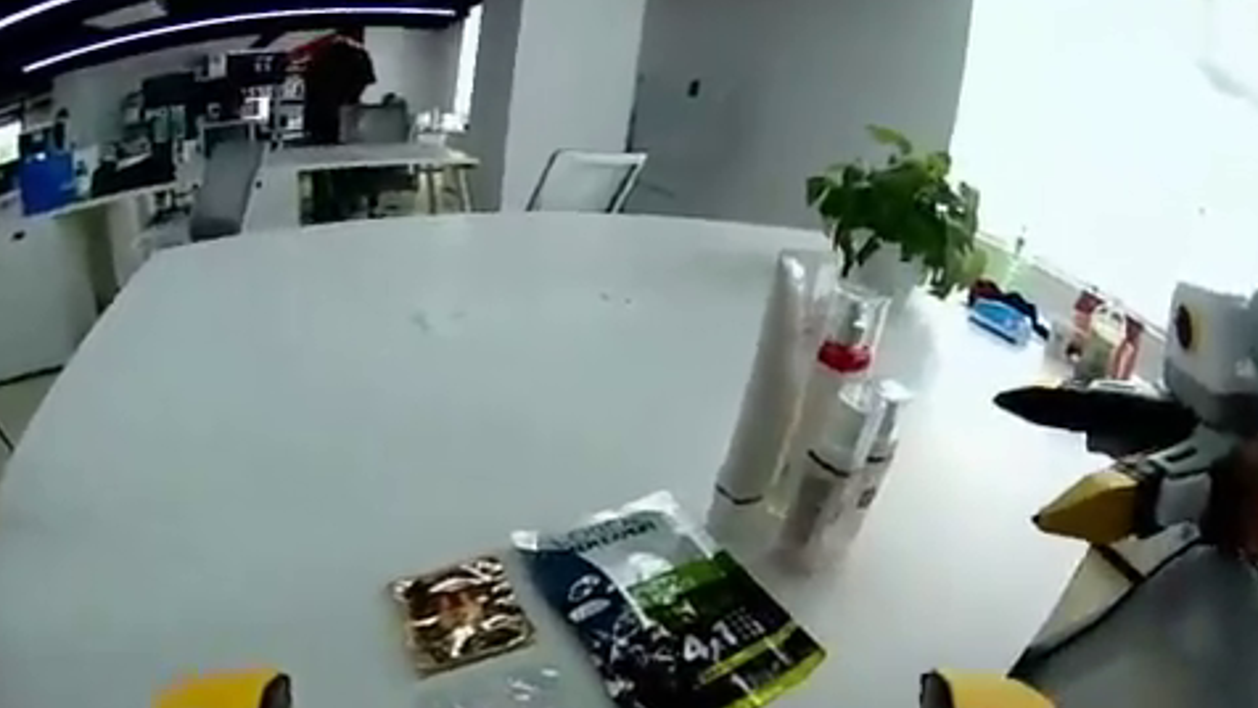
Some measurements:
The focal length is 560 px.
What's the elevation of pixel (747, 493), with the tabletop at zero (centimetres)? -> 4 cm
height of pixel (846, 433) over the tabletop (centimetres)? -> 10 cm
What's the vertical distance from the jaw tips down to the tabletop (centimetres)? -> 13 cm
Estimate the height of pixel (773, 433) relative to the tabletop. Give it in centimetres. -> 8 cm
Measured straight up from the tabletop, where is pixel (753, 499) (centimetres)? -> 3 cm
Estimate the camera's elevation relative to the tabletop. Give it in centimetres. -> 24 cm
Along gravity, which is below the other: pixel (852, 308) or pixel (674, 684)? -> pixel (674, 684)
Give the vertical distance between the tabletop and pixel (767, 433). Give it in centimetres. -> 8 cm
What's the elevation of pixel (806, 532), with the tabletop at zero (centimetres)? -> 4 cm
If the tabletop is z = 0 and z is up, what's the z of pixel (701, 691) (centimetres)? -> 0 cm
